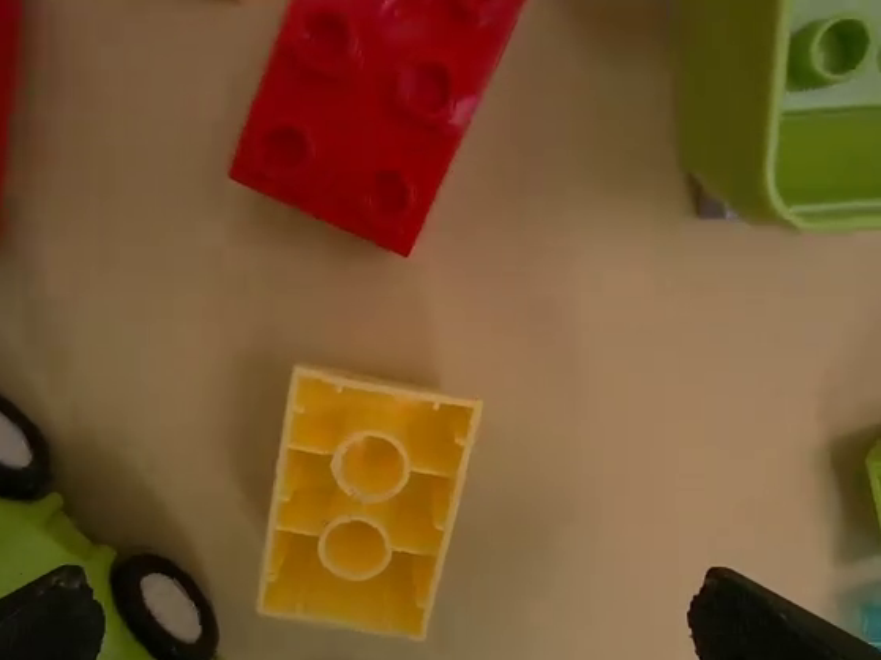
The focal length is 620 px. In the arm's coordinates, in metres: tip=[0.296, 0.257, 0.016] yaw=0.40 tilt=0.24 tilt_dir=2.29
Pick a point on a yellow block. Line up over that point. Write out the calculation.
Yellow block: at (368, 502)
Going straight down, the gripper lands at: (399, 545)
Error right in the picture ≈ -0.006 m
Error up in the picture ≈ 0.009 m
Picture right, in the arm's axes = (cos(yaw), sin(yaw)) = (cos(0.40), sin(0.40)) = (0.921, 0.389)
Picture up, in the arm's axes = (-sin(yaw), cos(yaw)) = (-0.389, 0.921)
Move = error right · picture right + error up · picture up = -0.006 · (0.921, 0.389) + 0.009 · (-0.389, 0.921) = (-0.009, 0.006) m
Goal = tip + move = (0.296, 0.257) + (-0.009, 0.006) = (0.287, 0.263) m
Distance to move = √((-0.009)² + 0.006²) = 0.011 m
Already lined up (within 0.02 m)? 0.011 < 0.02, so yes
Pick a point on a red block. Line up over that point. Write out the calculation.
Red block: at (379, 105)
Going straight down, the gripper lands at: (399, 545)
Error right in the picture ≈ -0.003 m
Error up in the picture ≈ 0.075 m
Picture right, in the arm's axes = (cos(yaw), sin(yaw)) = (cos(0.40), sin(0.40)) = (0.921, 0.389)
Picture up, in the arm's axes = (-sin(yaw), cos(yaw)) = (-0.389, 0.921)
Move = error right · picture right + error up · picture up = -0.003 · (0.921, 0.389) + 0.075 · (-0.389, 0.921) = (-0.032, 0.068) m
Goal = tip + move = (0.296, 0.257) + (-0.032, 0.068) = (0.264, 0.325) m
Distance to move = √((-0.032)² + 0.068²) = 0.075 m
Already lined up (within 0.02 m)? 0.075 ≥ 0.02, so no
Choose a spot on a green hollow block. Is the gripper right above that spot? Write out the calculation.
Green hollow block: at (739, 122)
Going straight down, the gripper lands at: (399, 545)
Error right in the picture ≈ 0.050 m
Error up in the picture ≈ 0.071 m
Picture right, in the arm's axes = (cos(yaw), sin(yaw)) = (cos(0.40), sin(0.40)) = (0.921, 0.389)
Picture up, in the arm's axes = (-sin(yaw), cos(yaw)) = (-0.389, 0.921)
Move = error right · picture right + error up · picture up = 0.050 · (0.921, 0.389) + 0.071 · (-0.389, 0.921) = (0.018, 0.085) m
Goal = tip + move = (0.296, 0.257) + (0.018, 0.085) = (0.314, 0.342) m
Distance to move = √(0.018² + 0.085²) = 0.087 m
Lined up (within 0.02 m)? 0.087 ≥ 0.02, so no
